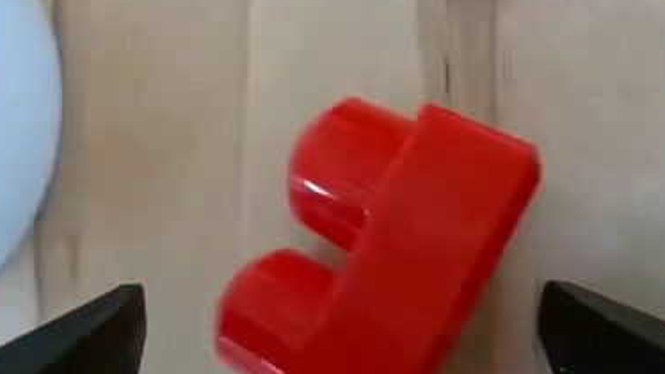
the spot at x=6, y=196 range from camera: 13.1 cm.
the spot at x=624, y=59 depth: 11.5 cm.
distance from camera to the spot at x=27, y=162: 13.4 cm.
